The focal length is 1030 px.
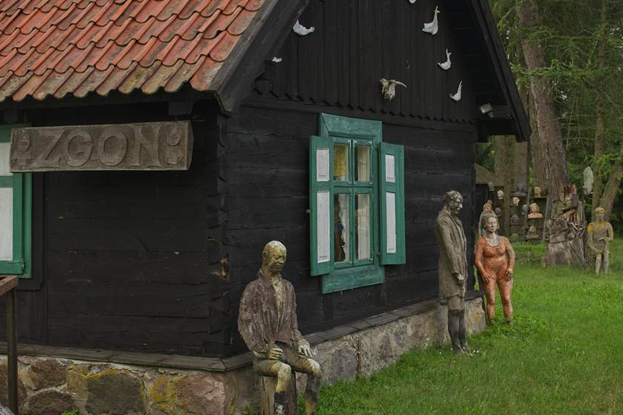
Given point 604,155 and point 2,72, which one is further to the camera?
point 604,155

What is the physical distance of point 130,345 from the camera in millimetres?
8647

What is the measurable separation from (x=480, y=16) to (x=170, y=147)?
6.22 m

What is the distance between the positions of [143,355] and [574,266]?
17.2 meters

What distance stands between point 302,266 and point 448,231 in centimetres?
274

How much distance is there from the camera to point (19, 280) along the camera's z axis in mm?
9182

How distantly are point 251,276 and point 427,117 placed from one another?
4.61 m

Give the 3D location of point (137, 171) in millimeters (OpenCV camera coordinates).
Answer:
(-1464, -300, 8572)

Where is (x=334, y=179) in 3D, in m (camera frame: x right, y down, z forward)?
(0.22, -0.28, 10.19)

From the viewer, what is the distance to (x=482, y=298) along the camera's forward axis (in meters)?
13.8

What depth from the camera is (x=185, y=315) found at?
27.6 feet

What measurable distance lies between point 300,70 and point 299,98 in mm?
264

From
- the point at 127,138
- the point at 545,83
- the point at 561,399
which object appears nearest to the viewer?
the point at 127,138

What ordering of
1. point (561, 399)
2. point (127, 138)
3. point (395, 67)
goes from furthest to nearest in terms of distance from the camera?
point (395, 67), point (561, 399), point (127, 138)

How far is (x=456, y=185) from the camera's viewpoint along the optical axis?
1361cm

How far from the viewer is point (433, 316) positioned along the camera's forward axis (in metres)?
12.7

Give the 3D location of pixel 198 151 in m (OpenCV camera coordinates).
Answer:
(-0.91, -0.45, 8.28)

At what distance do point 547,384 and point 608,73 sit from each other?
57.6ft

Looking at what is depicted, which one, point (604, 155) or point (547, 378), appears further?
point (604, 155)

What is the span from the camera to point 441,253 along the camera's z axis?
1195 cm

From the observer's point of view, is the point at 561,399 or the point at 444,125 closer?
the point at 561,399

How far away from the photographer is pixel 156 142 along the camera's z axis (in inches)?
311

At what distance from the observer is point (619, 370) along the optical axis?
10.9 m
